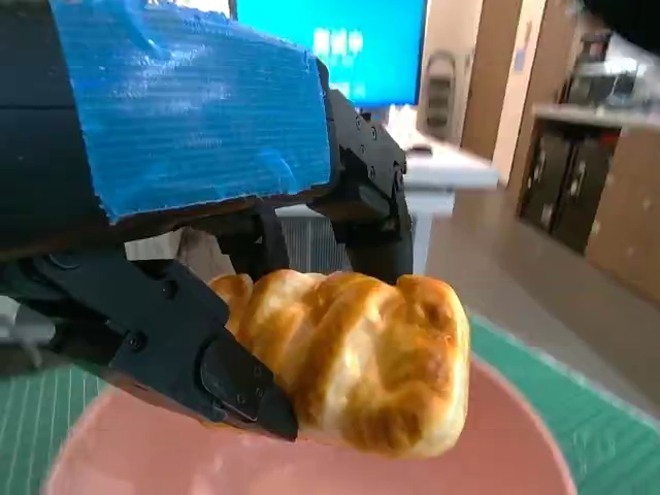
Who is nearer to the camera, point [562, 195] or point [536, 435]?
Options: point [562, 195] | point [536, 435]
point [536, 435]
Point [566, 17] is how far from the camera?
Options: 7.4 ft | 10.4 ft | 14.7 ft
10.4 ft
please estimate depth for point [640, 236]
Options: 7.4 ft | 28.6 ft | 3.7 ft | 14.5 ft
7.4 ft
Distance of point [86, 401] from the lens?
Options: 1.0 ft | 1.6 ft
1.0 ft
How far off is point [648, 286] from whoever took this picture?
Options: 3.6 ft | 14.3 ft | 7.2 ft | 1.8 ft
7.2 ft
